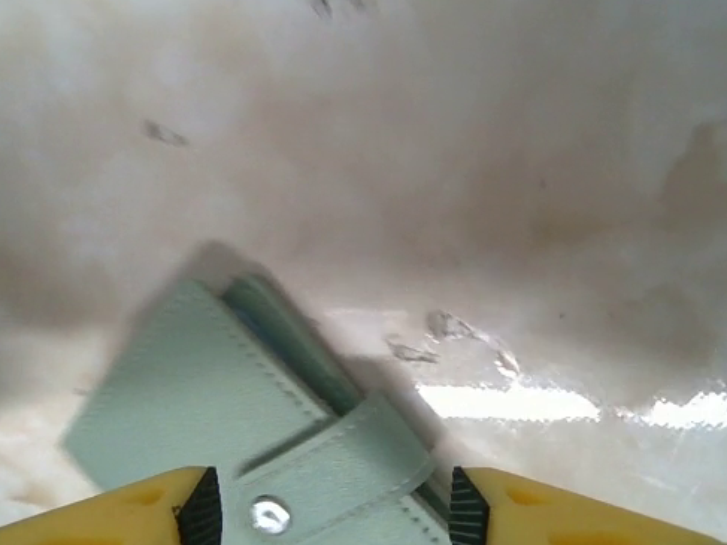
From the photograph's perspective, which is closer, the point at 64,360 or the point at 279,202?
the point at 279,202

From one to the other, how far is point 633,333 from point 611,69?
0.050 metres

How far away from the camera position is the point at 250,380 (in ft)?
0.436

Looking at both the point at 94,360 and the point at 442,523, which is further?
the point at 94,360

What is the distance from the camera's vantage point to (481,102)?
0.115 metres

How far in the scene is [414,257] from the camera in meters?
0.128

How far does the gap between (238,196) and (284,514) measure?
74 mm

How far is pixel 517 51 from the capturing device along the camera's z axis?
0.364 ft

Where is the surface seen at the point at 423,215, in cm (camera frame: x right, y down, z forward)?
(1.2, -1.2, 12.5)

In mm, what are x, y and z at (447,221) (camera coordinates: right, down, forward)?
(17, -11, 123)

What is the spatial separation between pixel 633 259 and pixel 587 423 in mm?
36

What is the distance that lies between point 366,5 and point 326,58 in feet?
0.044

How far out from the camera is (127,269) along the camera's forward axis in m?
0.155

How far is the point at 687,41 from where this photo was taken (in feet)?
0.335

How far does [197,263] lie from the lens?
0.147m

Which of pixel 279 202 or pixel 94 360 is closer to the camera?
pixel 279 202

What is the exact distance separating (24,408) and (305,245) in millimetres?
119

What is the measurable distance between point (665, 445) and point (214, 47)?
12.8 cm

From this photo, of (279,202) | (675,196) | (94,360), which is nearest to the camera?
(675,196)

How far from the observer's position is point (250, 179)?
136 mm

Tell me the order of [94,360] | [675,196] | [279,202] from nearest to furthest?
[675,196] → [279,202] → [94,360]

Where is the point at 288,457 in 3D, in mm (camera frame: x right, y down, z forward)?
(-17, 41, 129)

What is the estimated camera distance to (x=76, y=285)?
6.43 inches
